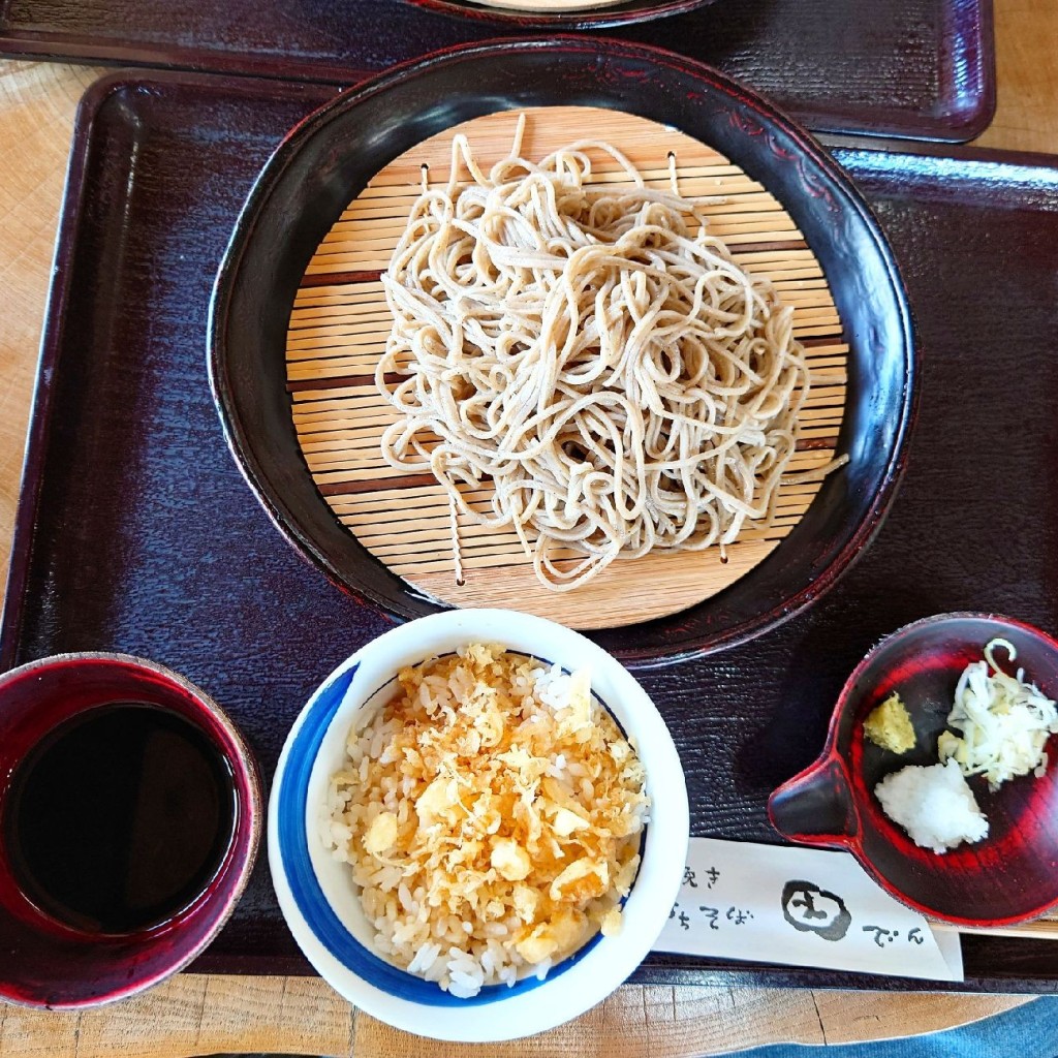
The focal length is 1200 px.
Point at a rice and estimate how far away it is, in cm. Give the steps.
Pixel: (488, 819)
Edges: (466, 994), (507, 654)
Size in the image = sqrt((507 - 466)^2 + (994 - 654)^2) = 342 px
Real size: about 10.3 cm
Depth = focal length * real size / size in the image = 1200 * 10.3 / 342 = 36.1 cm
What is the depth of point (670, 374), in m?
0.420
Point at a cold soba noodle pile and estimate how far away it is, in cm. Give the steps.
Pixel: (585, 361)
Edges: (416, 203), (766, 520)
Size in the image = sqrt((766 - 416)^2 + (520 - 203)^2) = 472 px
Real size: about 16.6 cm
Depth = focal length * real size / size in the image = 1200 * 16.6 / 472 = 42.2 cm
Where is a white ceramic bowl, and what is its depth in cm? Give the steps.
Pixel: (332, 879)
Edges: (448, 1038), (480, 610)
Size in the image = sqrt((480 - 448)^2 + (1038 - 610)^2) = 429 px
Real size: about 12.7 cm
Depth = focal length * real size / size in the image = 1200 * 12.7 / 429 = 35.5 cm
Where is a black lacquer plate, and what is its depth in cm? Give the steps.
Pixel: (632, 90)
Edges: (236, 227), (913, 392)
Size in the image = sqrt((913 - 236)^2 + (392 - 227)^2) = 697 px
Real size: about 24.9 cm
Depth = focal length * real size / size in the image = 1200 * 24.9 / 697 = 42.9 cm
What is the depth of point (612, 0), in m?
0.462
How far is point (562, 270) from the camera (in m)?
0.413
